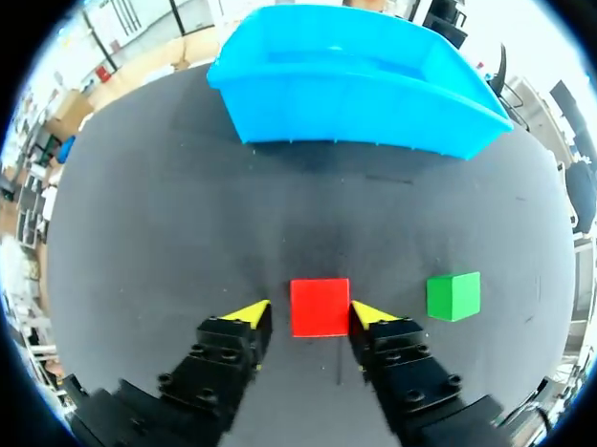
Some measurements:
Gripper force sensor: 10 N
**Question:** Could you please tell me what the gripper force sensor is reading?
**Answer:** 10 N

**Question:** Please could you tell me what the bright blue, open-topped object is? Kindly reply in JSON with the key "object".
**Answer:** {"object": "plastic bin"}

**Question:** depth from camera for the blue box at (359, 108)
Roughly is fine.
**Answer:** roughly 4 in

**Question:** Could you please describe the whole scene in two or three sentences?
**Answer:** A gripper with yellow-tipped black fingers is positioned around a red cube on a dark grey tabletop. A green cube sits to the right, and a bright blue plastic bin stands at the far side of the table. A cluttered room is visible around the edges of the wide-angle view.

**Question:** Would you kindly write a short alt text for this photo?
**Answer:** A robot gripper reaches around a cube on a dark table with a plastic bin and another cube nearby.

